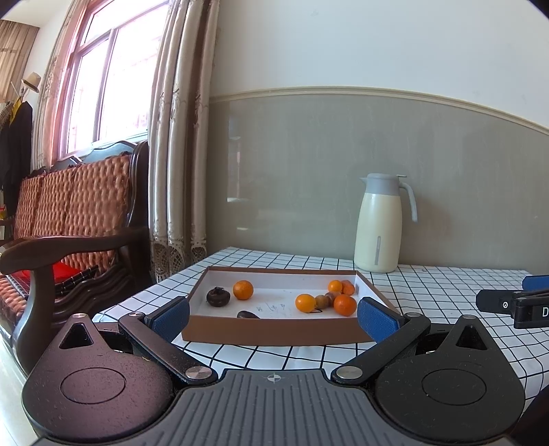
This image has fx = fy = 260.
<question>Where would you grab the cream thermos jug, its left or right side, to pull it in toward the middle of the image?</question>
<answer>Left.</answer>
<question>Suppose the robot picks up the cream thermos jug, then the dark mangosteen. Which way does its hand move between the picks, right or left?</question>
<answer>Left.</answer>
